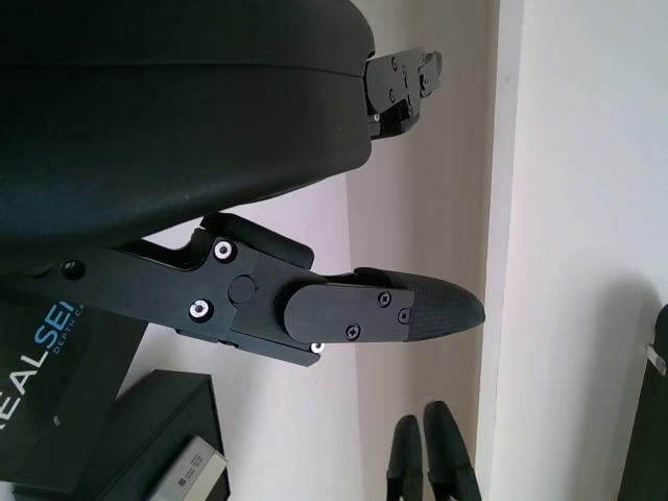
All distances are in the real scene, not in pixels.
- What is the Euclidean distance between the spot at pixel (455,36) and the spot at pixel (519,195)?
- 24.3 cm
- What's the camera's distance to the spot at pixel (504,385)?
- 70.4 cm
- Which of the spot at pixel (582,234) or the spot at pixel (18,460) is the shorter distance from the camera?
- the spot at pixel (18,460)
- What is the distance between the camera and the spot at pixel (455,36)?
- 46.0 cm
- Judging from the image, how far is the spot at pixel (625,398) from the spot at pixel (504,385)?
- 20.4 cm
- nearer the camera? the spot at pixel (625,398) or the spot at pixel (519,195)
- the spot at pixel (519,195)
